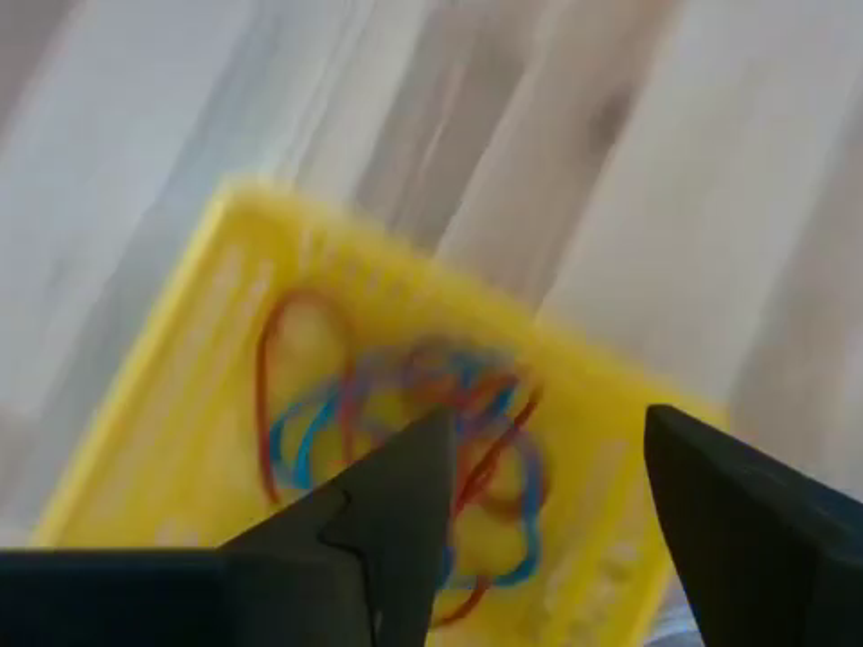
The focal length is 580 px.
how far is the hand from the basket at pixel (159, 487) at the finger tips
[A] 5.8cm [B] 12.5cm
B
